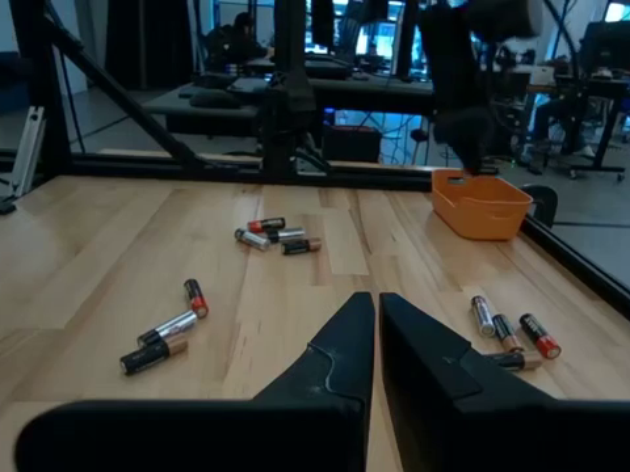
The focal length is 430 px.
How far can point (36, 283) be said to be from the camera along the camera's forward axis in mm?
412

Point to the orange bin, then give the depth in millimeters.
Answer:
[481, 207], 547 millimeters

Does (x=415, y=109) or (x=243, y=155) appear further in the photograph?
(x=415, y=109)

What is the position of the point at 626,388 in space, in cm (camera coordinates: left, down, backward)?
(-24.6, 12.1, -32.4)

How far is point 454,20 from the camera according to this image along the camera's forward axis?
0.47 metres

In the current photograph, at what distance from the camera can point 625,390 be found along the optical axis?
32.2 centimetres

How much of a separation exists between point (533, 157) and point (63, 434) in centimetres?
513.2

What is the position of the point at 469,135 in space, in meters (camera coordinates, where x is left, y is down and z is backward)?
(-0.171, -0.111, -0.466)

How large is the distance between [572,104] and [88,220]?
476.5cm

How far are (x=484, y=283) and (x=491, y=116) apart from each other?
18.5cm

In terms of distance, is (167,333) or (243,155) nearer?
(167,333)

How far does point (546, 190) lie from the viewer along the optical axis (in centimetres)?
66.9

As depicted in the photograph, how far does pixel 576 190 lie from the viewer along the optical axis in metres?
3.71

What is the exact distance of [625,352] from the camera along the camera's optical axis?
36.7 cm

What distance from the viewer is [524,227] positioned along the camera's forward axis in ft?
2.00

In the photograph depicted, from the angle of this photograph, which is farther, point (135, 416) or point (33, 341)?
point (33, 341)

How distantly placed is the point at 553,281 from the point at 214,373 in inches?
15.26

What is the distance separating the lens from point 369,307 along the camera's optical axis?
0.09 meters
